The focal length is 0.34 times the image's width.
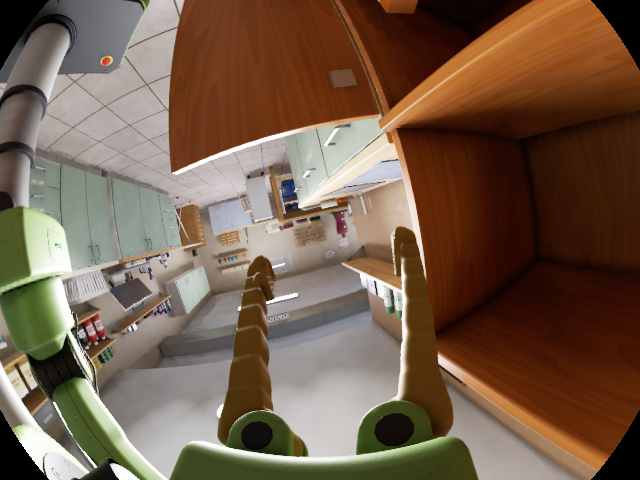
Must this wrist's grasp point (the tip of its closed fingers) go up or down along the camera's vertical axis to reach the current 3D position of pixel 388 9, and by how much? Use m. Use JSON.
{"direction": "up", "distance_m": 0.377}

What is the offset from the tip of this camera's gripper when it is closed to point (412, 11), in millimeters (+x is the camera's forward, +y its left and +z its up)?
(18, -142, 386)

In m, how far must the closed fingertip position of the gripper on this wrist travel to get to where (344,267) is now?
5.351

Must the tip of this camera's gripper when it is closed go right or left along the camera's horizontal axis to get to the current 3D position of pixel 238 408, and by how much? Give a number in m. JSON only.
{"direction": "left", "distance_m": 0.034}

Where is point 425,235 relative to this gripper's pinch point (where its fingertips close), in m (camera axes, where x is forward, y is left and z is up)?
(0.116, -0.142, 0.019)

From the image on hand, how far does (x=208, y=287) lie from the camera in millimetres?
4373

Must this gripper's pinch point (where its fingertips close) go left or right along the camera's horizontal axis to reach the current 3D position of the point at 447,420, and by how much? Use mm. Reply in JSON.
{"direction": "right", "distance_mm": 22}

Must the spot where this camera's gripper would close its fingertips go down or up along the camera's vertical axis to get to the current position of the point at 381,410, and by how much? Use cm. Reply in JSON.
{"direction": "down", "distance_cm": 3.1}

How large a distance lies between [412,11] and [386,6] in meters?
0.047

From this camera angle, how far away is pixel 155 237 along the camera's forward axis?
203.9 cm

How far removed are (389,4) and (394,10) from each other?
0.71 inches

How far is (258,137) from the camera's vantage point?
273mm

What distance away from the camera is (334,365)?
4.390 ft

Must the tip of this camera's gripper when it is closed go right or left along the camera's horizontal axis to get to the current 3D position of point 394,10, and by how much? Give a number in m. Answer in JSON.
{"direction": "right", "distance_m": 0.110}

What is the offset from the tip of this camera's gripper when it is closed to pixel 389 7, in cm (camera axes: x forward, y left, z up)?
(1.5, -10.0, 37.6)

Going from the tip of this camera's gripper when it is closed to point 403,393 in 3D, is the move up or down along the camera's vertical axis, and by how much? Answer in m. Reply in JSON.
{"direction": "down", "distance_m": 0.030}

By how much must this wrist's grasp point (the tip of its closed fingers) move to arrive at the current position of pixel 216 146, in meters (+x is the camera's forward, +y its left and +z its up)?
(0.103, 0.161, 0.149)

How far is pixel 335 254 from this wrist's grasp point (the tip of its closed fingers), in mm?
5785

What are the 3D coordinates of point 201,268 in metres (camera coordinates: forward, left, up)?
(4.243, 2.578, -0.620)
